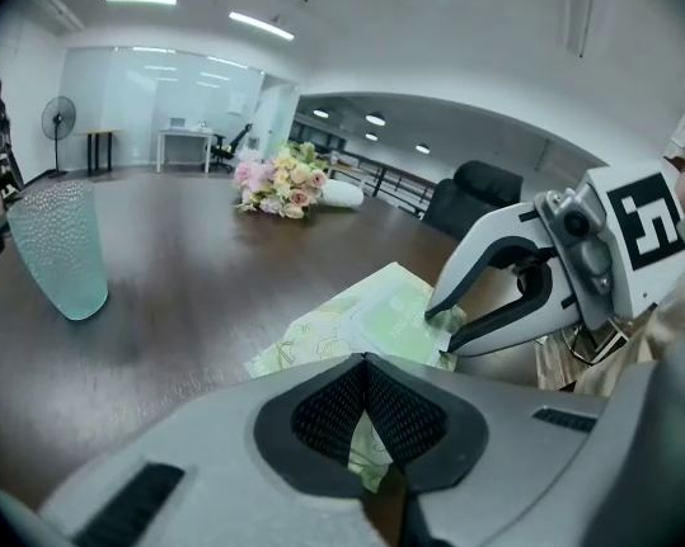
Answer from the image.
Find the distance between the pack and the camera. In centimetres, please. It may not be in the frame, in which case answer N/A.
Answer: It's roughly 14.2 cm from the lens.
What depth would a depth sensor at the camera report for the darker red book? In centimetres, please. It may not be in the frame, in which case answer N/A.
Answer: N/A
